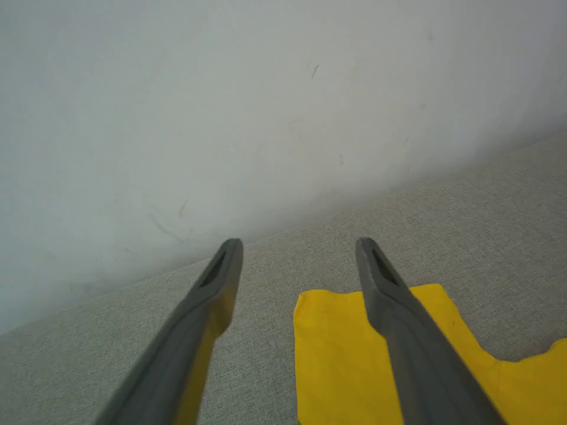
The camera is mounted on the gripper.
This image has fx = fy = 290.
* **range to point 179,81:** 31 cm
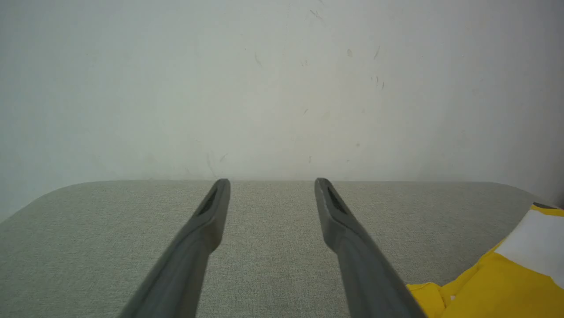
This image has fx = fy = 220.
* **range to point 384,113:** 55 cm
